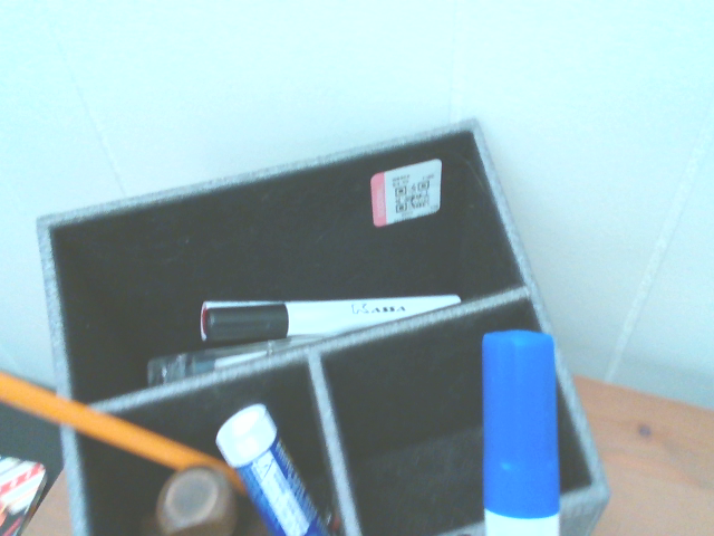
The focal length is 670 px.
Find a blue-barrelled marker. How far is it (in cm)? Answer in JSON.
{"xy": [270, 470], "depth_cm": 27.9}
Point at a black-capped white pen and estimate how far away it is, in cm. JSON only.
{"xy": [325, 318], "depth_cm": 32.3}
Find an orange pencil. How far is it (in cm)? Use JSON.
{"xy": [102, 429], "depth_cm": 24.6}
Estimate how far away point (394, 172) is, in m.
0.30
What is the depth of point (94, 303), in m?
0.29
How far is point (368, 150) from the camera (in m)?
0.29
